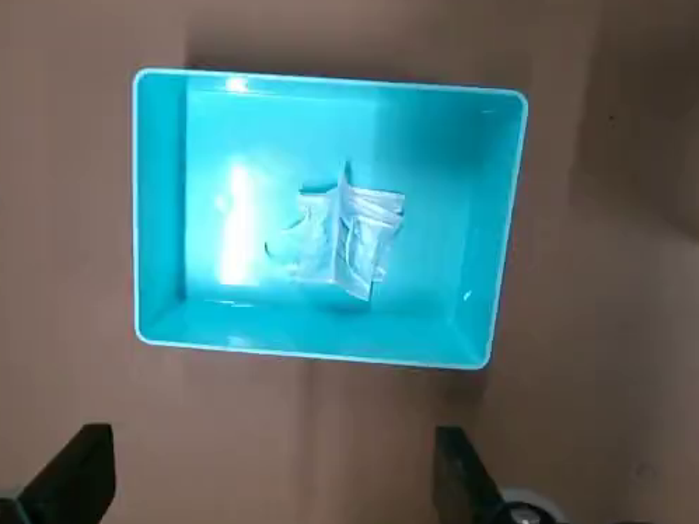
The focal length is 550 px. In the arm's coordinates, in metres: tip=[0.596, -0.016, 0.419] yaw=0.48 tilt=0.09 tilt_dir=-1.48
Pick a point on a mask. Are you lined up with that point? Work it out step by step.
Mask: at (339, 237)
Going straight down, the gripper lands at: (318, 224)
Gap right in the picture ≈ 0.022 m
Gap up in the picture ≈ -0.014 m
Picture right, in the arm's axes = (cos(yaw), sin(yaw)) = (cos(0.48), sin(0.48)) = (0.887, 0.462)
Picture up, in the arm's axes = (-sin(yaw), cos(yaw)) = (-0.462, 0.887)
Move = gap right · picture right + gap up · picture up = 0.022 · (0.887, 0.462) + (-0.014) · (-0.462, 0.887) = (0.026, -0.002) m
New position = tip + move = (0.596, -0.016) + (0.026, -0.002) = (0.622, -0.018) m
Length of the move = √(0.026² + (-0.002)²) = 0.026 m
Lined up (within 0.02 m)? 0.026 ≥ 0.02, so no
